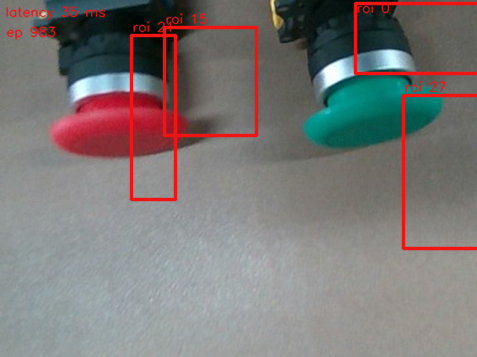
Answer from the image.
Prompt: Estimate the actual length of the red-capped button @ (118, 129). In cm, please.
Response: Approximately 3.8 centimetres.

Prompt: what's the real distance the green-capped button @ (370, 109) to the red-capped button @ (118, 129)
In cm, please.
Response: roughly 7.1 centimetres

